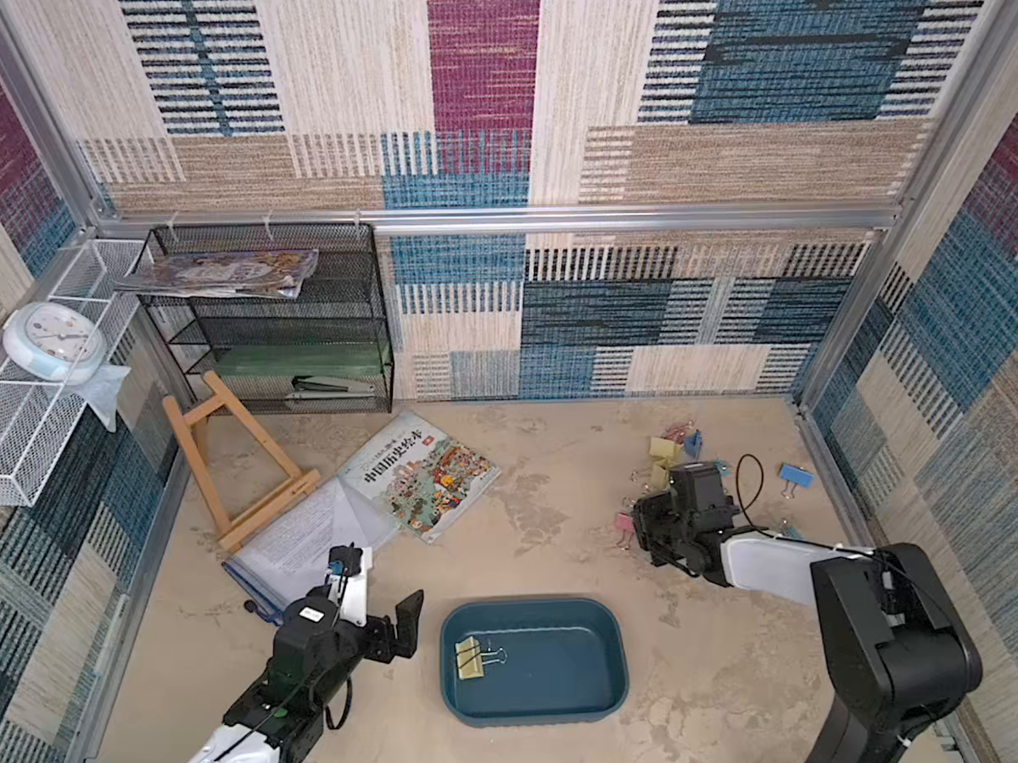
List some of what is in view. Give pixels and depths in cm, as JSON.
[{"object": "black stapler on shelf", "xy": [304, 386], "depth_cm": 112.5}, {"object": "colourful Chinese history picture book", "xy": [418, 476], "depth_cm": 111.5}, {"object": "white round clock", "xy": [57, 342], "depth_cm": 76.4}, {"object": "black mesh shelf rack", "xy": [323, 348], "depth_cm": 111.5}, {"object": "wooden tabletop easel", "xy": [297, 483], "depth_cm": 105.3}, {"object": "magazine on rack top", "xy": [243, 273], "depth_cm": 88.2}]
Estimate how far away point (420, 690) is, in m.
0.887
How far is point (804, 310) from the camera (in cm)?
111.9
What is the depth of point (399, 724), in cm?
88.3
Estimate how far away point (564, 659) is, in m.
0.911
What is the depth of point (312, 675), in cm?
65.5
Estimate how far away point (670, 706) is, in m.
0.873
